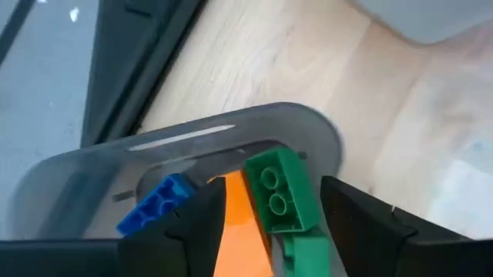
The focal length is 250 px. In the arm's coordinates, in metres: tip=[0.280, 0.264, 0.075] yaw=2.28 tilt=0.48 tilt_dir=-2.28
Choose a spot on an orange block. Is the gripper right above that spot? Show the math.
Orange block: pixel (239, 223)
Where the gripper would land: (271, 183)
Offset right in the picture ≈ -0.016 m
Offset up in the picture ≈ -0.020 m
Picture right, in the arm's axes = (cos(yaw), sin(yaw)) = (cos(2.28), sin(2.28)) = (-0.651, 0.759)
Picture up, in the arm's axes = (-sin(yaw), cos(yaw)) = (-0.759, -0.651)
Move = offset right × picture right + offset up × picture up = -0.016 × (-0.651, 0.759) + (-0.020) × (-0.759, -0.651) = (0.026, 0.001) m
Goal = tip + move = (0.280, 0.264) + (0.026, 0.001) = (0.306, 0.265) m
Length of the move = √(0.026² + 0.001²) = 0.026 m
Lined up (within 0.02 m)? 0.026 ≥ 0.02, so no
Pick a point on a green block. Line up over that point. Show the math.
Green block: pixel (281, 191)
Where the gripper would land: (271, 183)
Offset right in the picture ≈ 0.005 m
Offset up in the picture ≈ -0.004 m
Picture right, in the arm's axes = (cos(yaw), sin(yaw)) = (cos(2.28), sin(2.28)) = (-0.651, 0.759)
Picture up, in the arm's axes = (-sin(yaw), cos(yaw)) = (-0.759, -0.651)
Move = offset right × picture right + offset up × picture up = 0.005 × (-0.651, 0.759) + (-0.004) × (-0.759, -0.651) = (0.000, 0.006) m
Goal = tip + move = (0.280, 0.264) + (0.000, 0.006) = (0.280, 0.270) m
Length of the move = √(0.000² + 0.006²) = 0.006 m
Lined up to begin with (within 0.02 m)? 0.006 < 0.02, so yes
